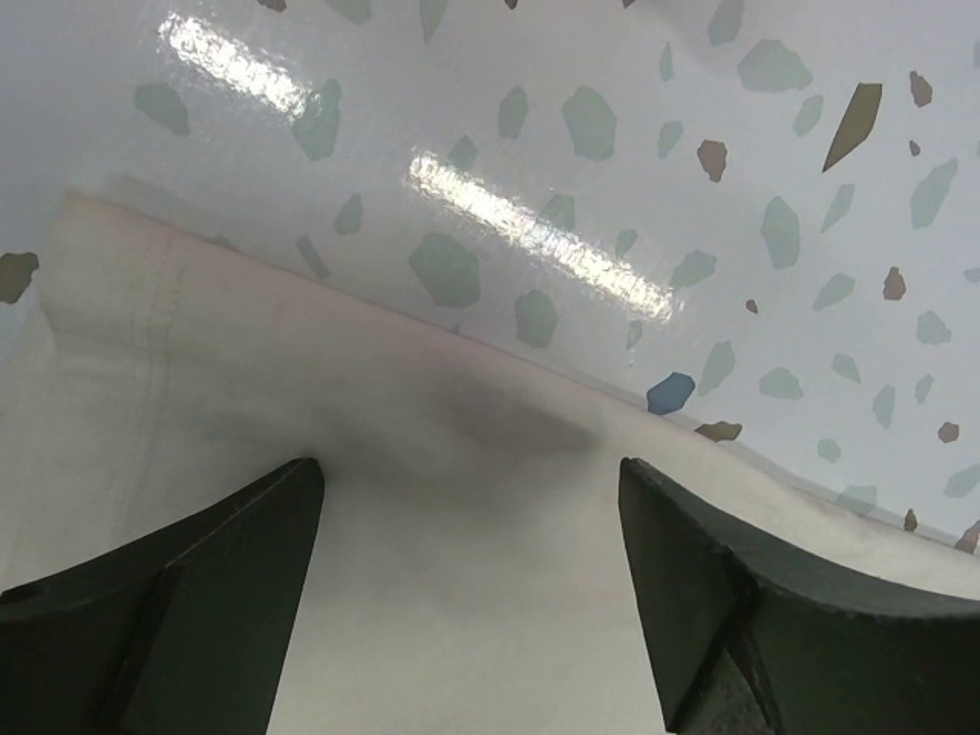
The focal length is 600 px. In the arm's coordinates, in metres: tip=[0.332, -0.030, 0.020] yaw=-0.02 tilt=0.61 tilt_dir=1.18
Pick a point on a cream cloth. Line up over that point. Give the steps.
Cream cloth: pixel (178, 366)
Going straight down, the gripper lands at: (456, 449)
Error right in the picture ≈ -0.066 m
Error up in the picture ≈ 0.027 m
Picture right, in the arm's axes = (cos(yaw), sin(yaw)) = (cos(-0.02), sin(-0.02)) = (1.000, -0.020)
Picture up, in the arm's axes = (-sin(yaw), cos(yaw)) = (0.020, 1.000)
Move = error right × picture right + error up × picture up = -0.066 × (1.000, -0.020) + 0.027 × (0.020, 1.000) = (-0.065, 0.028) m
Goal = tip + move = (0.332, -0.030) + (-0.065, 0.028) = (0.267, -0.002) m
Length of the move = √((-0.065)² + 0.028²) = 0.071 m
Lined up before moving (within 0.02 m)? 0.071 ≥ 0.02, so no
